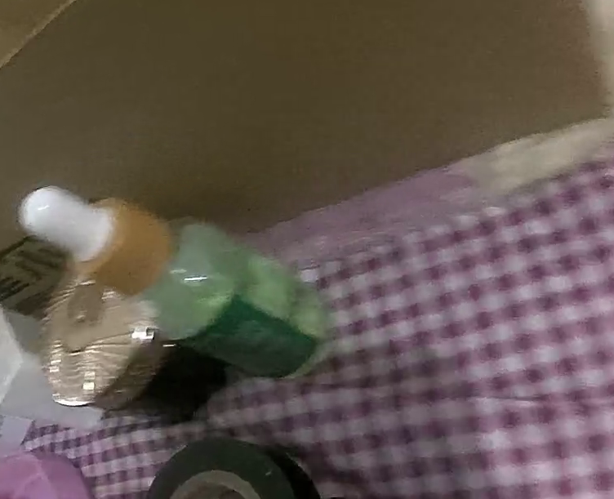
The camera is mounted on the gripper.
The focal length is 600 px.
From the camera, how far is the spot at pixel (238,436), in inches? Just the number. 7.2
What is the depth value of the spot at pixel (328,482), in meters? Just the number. 0.159
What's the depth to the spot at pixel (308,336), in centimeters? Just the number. 17.1
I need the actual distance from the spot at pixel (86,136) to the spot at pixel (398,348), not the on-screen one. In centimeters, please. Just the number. 10.4
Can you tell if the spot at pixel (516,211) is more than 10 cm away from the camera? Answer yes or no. yes
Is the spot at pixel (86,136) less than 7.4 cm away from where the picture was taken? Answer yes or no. no
